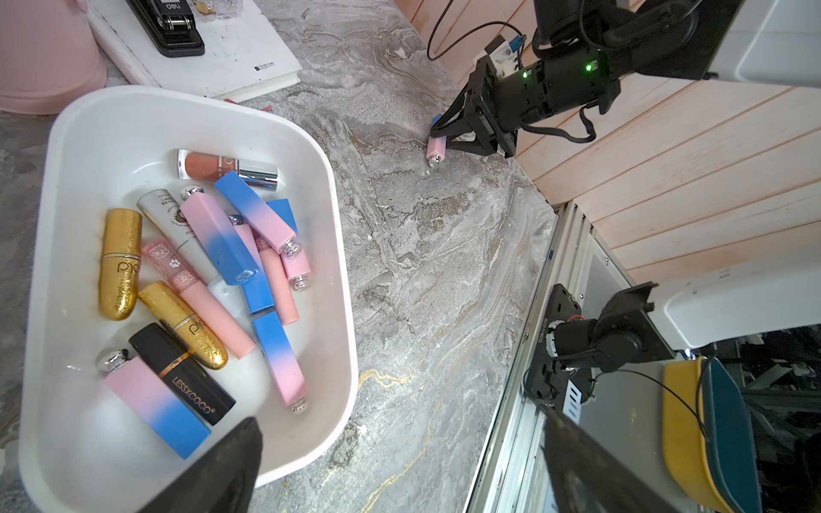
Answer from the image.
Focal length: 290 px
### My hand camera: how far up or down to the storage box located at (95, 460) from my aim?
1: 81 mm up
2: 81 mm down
2

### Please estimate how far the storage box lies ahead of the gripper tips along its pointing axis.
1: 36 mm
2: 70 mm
1

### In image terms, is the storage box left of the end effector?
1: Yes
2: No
1

